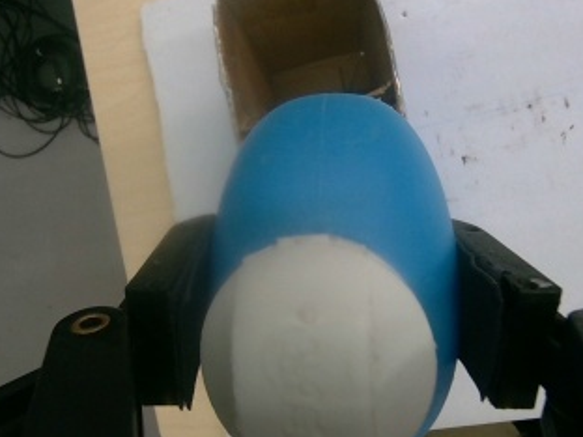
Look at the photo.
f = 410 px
**Judging from the image, how far is the carton at column 298, row 43 from the surface at column 329, row 241?**
Best guess: 33.1cm.

**Of the carton at column 298, row 43 and the bottle at column 335, row 197, which sits deeper in the scene?**
The carton is farther.

**the depth at the surface at column 329, row 241?**
Around 6.8cm.

**Say the depth of the surface at column 410, row 368.**
Estimated at 6.2cm.

